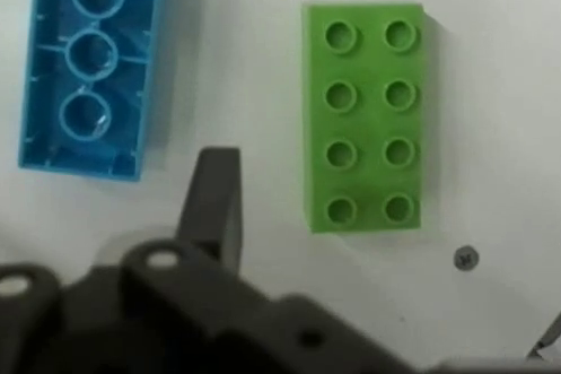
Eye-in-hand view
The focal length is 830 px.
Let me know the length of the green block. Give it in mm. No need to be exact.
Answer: 64 mm end to end.
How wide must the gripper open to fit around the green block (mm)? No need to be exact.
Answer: The green block: about 34 mm.
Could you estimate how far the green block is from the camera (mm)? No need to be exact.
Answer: Approximately 229 mm.
